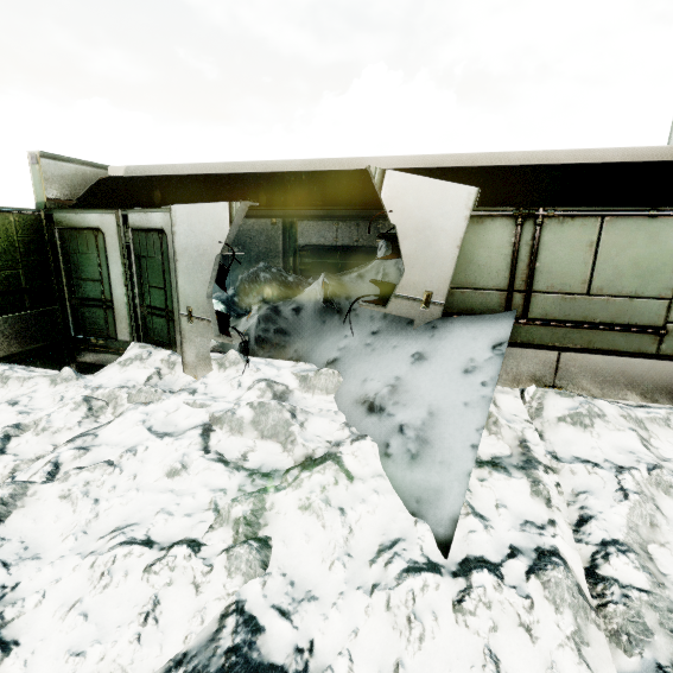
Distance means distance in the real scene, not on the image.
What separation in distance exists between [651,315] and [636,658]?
393 centimetres

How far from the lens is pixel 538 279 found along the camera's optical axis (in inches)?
204

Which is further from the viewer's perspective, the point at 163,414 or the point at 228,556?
the point at 163,414

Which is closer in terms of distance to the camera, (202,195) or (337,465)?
(337,465)

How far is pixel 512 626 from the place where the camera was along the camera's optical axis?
8.60 feet

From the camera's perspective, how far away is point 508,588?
2.81 metres

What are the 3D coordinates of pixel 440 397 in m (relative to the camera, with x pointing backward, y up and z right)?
(-4.50, -0.70, 1.21)

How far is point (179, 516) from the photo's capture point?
11.3 feet

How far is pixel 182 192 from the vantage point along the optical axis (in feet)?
21.9

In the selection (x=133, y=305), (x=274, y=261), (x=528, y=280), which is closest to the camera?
(x=528, y=280)

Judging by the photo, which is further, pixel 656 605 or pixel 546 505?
pixel 546 505

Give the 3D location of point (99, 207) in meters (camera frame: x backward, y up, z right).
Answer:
(-6.78, 2.38, -4.38)

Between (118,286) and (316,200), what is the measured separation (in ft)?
13.5

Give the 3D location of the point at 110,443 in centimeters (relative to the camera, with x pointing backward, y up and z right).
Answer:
(-434, -125, -265)

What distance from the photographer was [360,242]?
30.9ft

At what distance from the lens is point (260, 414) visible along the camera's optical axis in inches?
186

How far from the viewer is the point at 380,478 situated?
390 cm

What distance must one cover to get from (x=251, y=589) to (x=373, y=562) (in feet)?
3.18

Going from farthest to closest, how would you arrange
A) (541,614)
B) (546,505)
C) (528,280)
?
1. (528,280)
2. (546,505)
3. (541,614)

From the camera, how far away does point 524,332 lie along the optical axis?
5.38 metres

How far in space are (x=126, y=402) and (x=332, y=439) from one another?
9.72ft

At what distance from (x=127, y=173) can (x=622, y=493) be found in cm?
936

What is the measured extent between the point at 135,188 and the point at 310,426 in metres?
5.76
